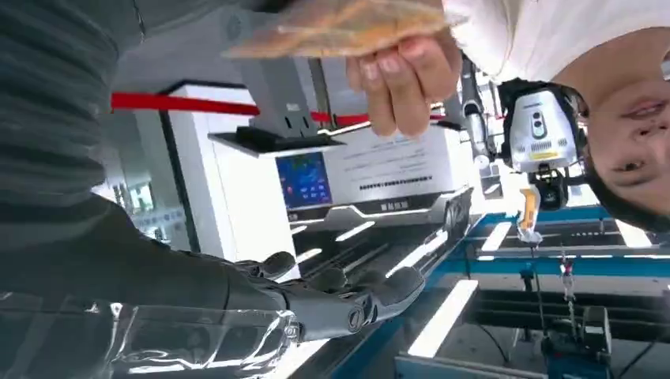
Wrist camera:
How far is point [565, 351] from me, looking through this camera? 5.7 feet
Looking at this photo, what's the depth of point [472, 114]? 6.0 feet
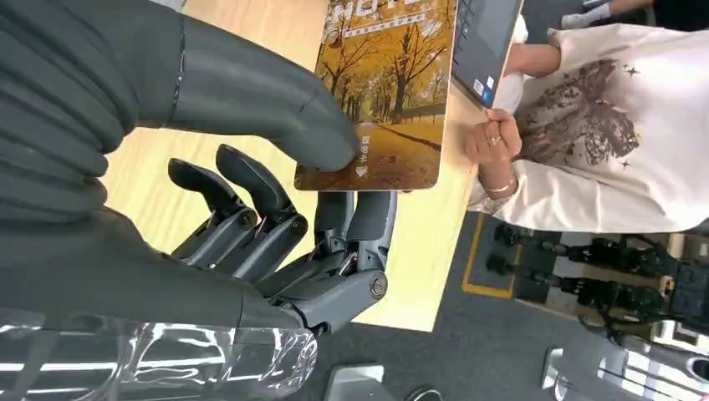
How far is point [492, 180] from me, looking through this camera? 2.1 feet
Looking at this photo, what's the depth of point [629, 257]? 5.7 feet
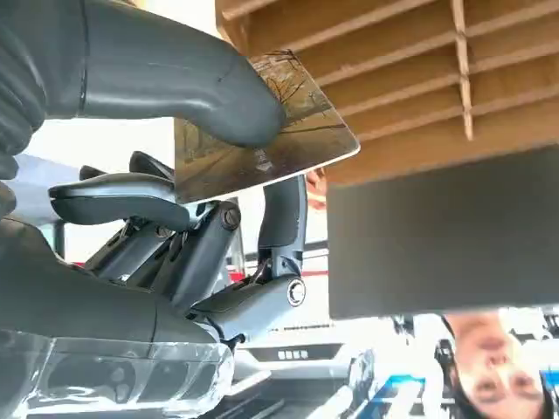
How far is point [430, 63] from me, looking through this camera? 0.7 feet
Looking at this photo, what's the depth of point [411, 74]? 0.7 feet
